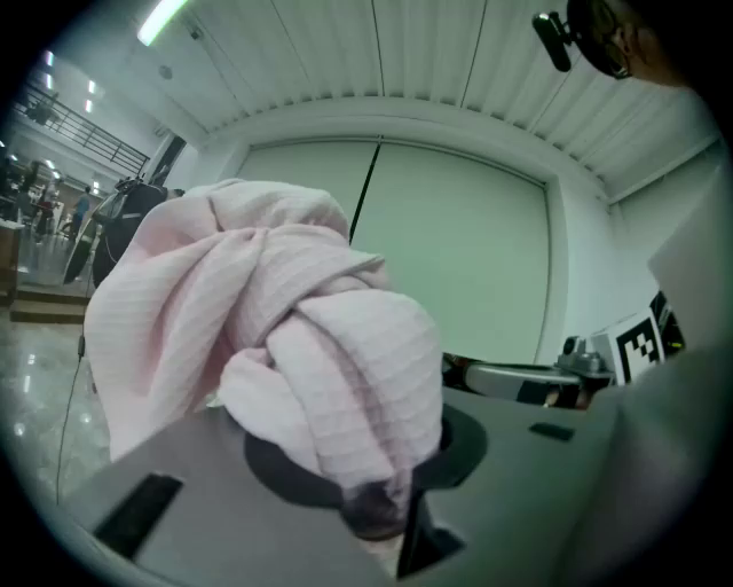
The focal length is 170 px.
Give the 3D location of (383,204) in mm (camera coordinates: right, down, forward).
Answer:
(129, -702, 1270)

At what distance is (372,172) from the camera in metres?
1.307

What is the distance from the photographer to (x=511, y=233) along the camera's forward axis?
3.567 ft

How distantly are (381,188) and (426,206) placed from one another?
0.394 m

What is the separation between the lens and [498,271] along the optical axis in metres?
1.086

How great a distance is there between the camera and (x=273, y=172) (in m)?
1.464

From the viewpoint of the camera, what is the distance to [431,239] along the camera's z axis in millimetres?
1188

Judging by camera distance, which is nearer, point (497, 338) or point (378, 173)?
point (497, 338)

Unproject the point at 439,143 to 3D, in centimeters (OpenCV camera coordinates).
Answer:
(65.8, -136.0, 120.9)

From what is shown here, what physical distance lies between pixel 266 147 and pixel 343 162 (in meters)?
1.150

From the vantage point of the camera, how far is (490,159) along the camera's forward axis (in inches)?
44.69

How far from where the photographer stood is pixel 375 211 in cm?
127.5

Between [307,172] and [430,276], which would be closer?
[430,276]

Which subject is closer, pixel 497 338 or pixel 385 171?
pixel 497 338

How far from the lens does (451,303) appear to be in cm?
112.9

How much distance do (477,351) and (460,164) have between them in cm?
154.5

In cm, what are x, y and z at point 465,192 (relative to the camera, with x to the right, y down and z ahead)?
(80.1, -82.4, 117.1)

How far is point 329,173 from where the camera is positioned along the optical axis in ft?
4.467

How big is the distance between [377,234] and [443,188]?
677 millimetres

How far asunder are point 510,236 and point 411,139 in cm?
122.1

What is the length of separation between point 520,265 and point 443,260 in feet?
2.089
